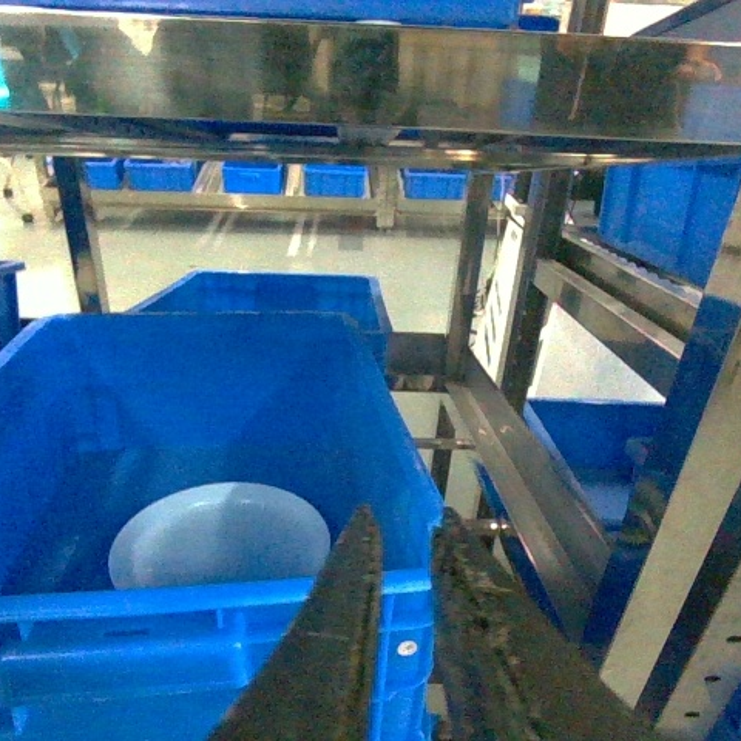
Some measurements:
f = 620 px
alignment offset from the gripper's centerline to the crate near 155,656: left 4 inches and down 7 inches
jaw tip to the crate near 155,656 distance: 9 inches
